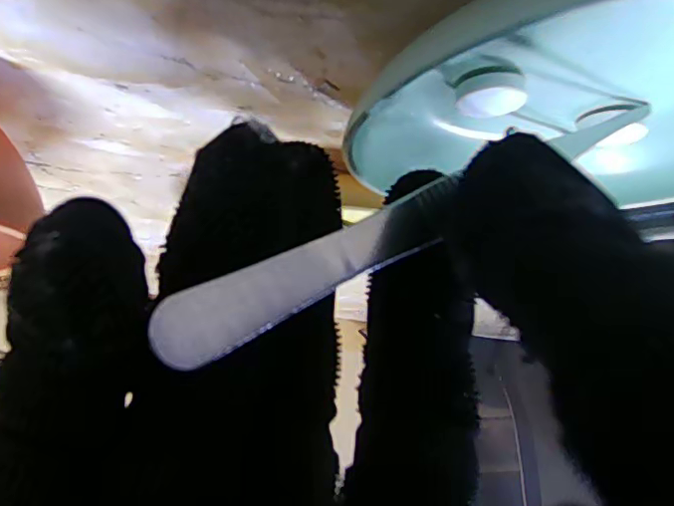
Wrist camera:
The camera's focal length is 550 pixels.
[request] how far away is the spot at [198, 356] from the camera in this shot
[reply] 7.1 centimetres.
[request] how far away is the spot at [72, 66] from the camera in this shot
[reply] 11.7 centimetres.
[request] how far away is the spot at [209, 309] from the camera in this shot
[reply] 7.2 centimetres.
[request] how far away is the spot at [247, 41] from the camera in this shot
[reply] 11.1 centimetres.
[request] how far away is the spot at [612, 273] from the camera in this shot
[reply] 6.7 centimetres.
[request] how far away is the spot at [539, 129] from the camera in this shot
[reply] 14.1 centimetres.
